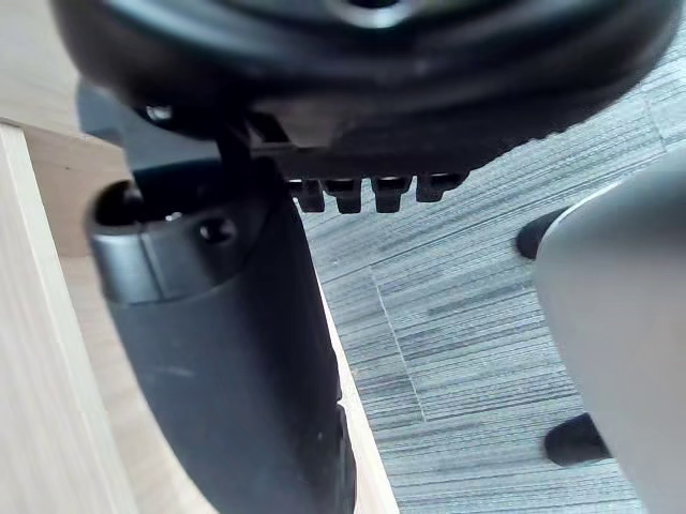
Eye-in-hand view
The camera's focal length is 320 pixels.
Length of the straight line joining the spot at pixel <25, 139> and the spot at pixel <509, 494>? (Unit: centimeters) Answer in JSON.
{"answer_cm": 81.9}
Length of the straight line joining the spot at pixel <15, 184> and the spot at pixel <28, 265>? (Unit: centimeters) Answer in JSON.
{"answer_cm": 6.8}
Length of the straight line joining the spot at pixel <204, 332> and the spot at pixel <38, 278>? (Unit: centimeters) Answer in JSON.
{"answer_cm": 31.1}
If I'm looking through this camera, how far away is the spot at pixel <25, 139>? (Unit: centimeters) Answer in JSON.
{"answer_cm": 28.2}
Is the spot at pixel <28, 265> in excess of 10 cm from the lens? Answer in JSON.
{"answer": true}
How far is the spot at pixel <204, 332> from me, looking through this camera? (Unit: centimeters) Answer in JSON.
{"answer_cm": 5.0}
